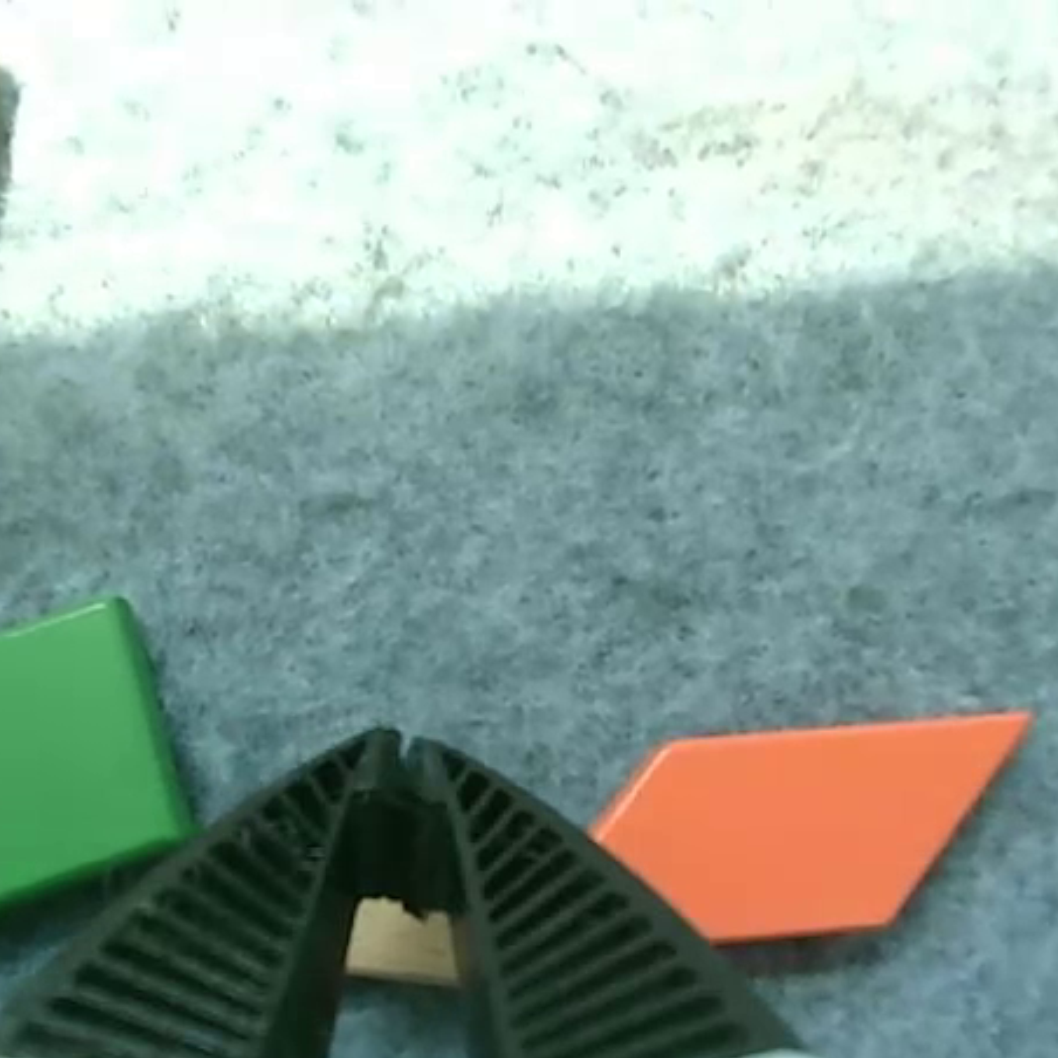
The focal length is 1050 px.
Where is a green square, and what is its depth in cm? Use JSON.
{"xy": [29, 759], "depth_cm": 13.6}
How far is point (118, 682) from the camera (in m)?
0.139
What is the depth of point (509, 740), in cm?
14.6
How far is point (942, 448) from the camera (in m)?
0.155
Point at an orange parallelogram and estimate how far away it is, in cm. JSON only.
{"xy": [811, 820], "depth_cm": 13.4}
